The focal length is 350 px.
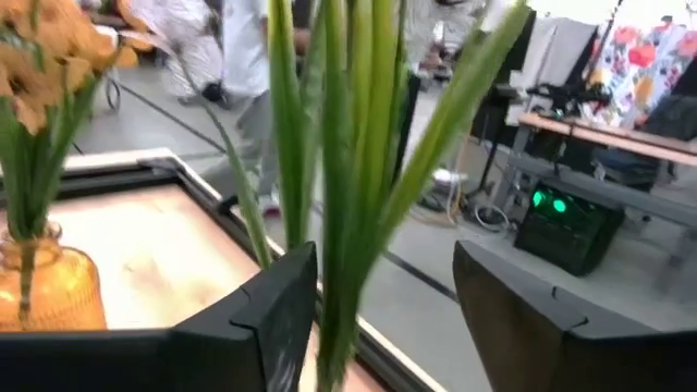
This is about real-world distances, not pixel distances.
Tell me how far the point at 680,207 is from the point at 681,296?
713mm

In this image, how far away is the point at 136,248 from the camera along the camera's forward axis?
0.44 metres

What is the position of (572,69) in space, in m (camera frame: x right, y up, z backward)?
(2.314, 1.337, -3.635)

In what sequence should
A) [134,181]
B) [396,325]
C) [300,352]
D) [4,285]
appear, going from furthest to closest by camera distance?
[396,325] → [134,181] → [4,285] → [300,352]

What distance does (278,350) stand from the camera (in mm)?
69

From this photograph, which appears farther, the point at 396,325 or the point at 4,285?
the point at 396,325

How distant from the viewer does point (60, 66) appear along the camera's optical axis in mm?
156

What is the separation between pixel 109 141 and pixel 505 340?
3.36m

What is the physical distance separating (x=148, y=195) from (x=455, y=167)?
9.717 feet

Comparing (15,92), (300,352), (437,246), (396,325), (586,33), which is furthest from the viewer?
(586,33)

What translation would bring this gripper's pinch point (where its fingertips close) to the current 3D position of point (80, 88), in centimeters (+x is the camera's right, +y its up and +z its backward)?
(-14.1, 7.1, -5.9)

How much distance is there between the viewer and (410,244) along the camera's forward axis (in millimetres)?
2314

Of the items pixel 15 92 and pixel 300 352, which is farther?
pixel 15 92

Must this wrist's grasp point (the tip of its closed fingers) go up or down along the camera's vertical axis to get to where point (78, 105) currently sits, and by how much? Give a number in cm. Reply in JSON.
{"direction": "up", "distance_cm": 6.5}

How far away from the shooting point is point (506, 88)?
260.3 cm

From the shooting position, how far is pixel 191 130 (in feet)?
10.96

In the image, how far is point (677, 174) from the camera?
7.214ft

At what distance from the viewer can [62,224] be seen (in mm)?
455

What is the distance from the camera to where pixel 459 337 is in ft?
5.45

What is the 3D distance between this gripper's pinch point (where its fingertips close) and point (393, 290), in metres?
1.87

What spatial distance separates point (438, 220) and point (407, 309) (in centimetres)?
109.2

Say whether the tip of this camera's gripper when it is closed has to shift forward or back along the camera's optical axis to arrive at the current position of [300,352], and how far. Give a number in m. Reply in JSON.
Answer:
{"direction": "back", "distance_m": 0.025}

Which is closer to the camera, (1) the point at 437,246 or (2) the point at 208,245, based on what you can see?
(2) the point at 208,245

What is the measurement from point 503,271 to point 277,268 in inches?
2.08

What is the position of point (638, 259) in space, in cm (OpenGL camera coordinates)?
(227.4, -49.1, -274.5)

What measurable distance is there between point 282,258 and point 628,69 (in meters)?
3.98

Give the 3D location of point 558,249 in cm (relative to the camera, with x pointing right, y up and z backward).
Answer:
(137.9, -34.8, -232.0)
